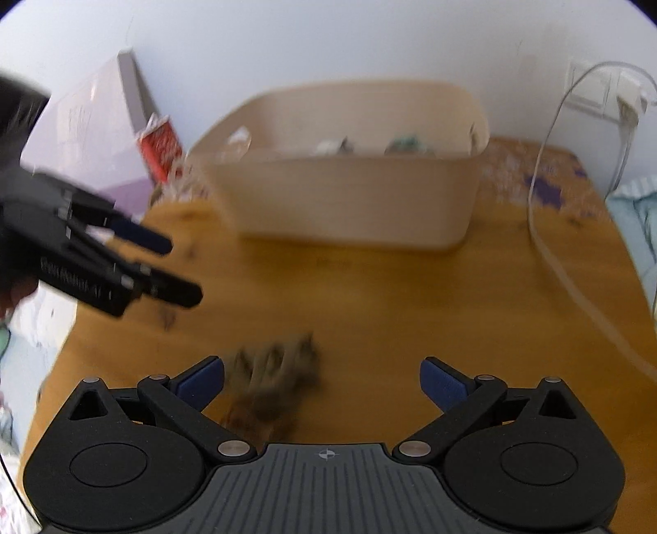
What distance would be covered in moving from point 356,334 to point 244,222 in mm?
174

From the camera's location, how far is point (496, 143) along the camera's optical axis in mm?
406

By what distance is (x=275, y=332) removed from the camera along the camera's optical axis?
264 mm

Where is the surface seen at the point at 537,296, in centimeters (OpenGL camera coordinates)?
(18.9, -0.7, -23.8)

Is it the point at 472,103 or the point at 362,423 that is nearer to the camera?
the point at 362,423

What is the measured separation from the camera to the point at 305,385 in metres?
0.229

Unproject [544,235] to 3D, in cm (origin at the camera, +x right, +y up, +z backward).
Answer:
(23.6, 6.0, -28.1)

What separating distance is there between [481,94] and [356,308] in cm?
40.9

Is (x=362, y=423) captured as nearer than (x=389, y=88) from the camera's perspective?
Yes

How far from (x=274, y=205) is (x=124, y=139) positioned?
1.666ft

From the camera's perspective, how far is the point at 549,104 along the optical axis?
0.339m

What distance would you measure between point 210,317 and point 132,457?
25.3 centimetres

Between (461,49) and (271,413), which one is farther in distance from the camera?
(461,49)

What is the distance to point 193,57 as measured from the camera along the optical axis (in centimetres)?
40.1

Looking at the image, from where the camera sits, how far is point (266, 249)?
326mm

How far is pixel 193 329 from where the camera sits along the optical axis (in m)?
0.282

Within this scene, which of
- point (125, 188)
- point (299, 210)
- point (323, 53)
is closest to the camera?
point (299, 210)

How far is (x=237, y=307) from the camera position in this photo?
287 millimetres

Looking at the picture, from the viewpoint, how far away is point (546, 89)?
0.321 m

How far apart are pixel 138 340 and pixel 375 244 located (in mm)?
279

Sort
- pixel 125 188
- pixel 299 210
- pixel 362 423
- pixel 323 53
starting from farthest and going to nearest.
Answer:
pixel 125 188 > pixel 323 53 > pixel 299 210 > pixel 362 423

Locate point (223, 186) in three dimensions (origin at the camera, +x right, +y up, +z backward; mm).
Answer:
(-107, 100, -273)

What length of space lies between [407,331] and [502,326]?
0.083 meters
